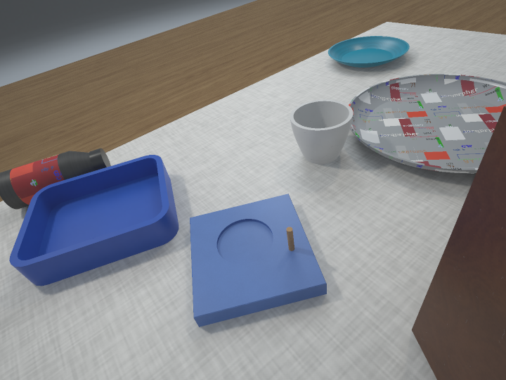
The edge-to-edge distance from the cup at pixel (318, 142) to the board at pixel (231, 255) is 2.4 inches.
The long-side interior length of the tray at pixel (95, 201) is 5.1 inches.
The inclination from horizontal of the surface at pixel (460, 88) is 29°.
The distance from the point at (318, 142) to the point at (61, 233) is 10.9 inches.
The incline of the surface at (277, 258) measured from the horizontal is 0°.
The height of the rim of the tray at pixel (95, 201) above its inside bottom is 0.9 inches.
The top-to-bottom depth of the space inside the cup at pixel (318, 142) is 1.8 inches.
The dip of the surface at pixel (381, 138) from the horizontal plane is 0°.
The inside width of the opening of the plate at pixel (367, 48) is 5.0 inches.
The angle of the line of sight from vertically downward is 49°.
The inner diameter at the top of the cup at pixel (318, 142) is 2.3 inches.
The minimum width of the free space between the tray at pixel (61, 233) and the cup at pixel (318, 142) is 5.6 inches.
